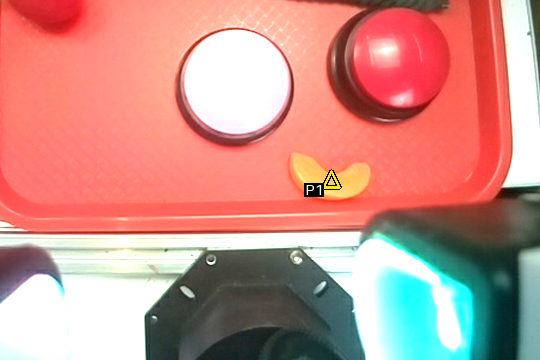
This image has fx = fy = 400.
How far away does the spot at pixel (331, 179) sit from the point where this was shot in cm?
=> 29.1 centimetres.
